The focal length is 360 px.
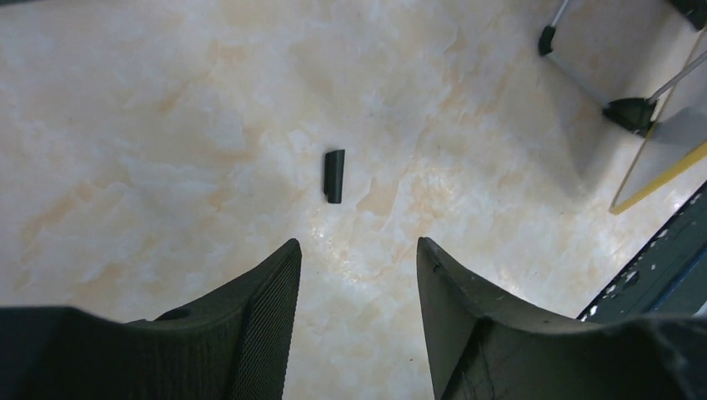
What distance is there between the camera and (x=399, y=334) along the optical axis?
315mm

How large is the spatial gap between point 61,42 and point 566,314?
1.586 ft

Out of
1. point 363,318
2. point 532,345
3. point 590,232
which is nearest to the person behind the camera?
point 532,345

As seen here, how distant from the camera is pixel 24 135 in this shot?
22.2 cm

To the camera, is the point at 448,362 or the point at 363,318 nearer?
the point at 448,362

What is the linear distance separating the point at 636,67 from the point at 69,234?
1.719 feet

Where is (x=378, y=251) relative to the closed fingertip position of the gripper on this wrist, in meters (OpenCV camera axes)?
(0.016, 0.023, 0.152)

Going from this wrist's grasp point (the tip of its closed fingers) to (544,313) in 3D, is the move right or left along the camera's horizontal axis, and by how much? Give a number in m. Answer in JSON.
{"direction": "right", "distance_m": 0.040}

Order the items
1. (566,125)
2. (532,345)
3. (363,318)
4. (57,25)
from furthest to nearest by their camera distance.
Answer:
(566,125)
(363,318)
(57,25)
(532,345)

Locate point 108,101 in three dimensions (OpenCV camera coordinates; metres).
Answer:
(-0.164, -0.065, 0.233)

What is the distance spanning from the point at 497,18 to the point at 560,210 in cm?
19.3

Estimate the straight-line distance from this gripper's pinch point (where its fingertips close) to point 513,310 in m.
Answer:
0.080

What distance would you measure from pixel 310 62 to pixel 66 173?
0.180m

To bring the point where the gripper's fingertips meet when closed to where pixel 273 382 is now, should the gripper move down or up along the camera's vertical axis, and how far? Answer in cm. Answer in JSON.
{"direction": "down", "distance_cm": 3.1}

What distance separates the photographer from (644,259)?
0.401 meters

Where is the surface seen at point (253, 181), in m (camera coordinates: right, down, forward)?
(-0.078, -0.014, 0.265)

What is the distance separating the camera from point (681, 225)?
41.5 centimetres

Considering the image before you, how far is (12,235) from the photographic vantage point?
0.225 meters

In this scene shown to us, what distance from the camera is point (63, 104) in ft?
0.743

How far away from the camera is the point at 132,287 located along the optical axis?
248 mm

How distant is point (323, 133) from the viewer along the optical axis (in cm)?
27.8

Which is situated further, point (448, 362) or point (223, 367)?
point (448, 362)

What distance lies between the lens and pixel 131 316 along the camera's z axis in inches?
9.81

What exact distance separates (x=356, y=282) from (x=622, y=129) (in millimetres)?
322

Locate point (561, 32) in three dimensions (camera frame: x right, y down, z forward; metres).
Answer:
(0.192, -0.159, 0.338)

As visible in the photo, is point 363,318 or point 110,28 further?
point 363,318

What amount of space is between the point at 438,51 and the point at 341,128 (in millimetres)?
107
